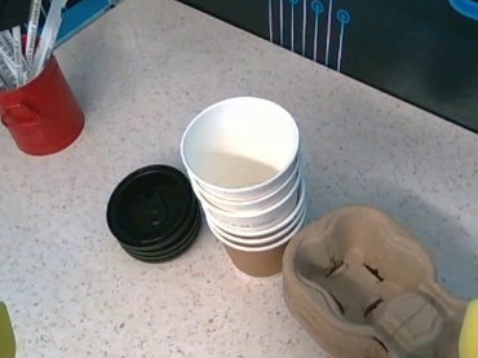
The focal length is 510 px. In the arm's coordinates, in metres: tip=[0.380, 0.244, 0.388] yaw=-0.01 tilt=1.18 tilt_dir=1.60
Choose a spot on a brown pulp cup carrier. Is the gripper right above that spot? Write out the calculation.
Brown pulp cup carrier: at (381, 315)
Spot straight below the gripper: below the picture
Gap right in the picture: about 0.082 m
Gap up in the picture: about 0.112 m
Picture right, in the arm's axes = (cos(yaw), sin(yaw)) = (cos(-0.01), sin(-0.01)) = (1.000, -0.010)
Picture up, in the arm's axes = (-sin(yaw), cos(yaw)) = (0.010, 1.000)
Move = gap right * picture right + gap up * picture up = 0.082 * (1.000, -0.010) + 0.112 * (0.010, 1.000) = (0.083, 0.111) m
New position = tip + move = (0.380, 0.244) + (0.083, 0.111) = (0.463, 0.355) m
Distance to move = sqrt(0.083^2 + 0.111^2) = 0.139 m
Lined up (within 0.02 m)? 0.139 >= 0.02, so no
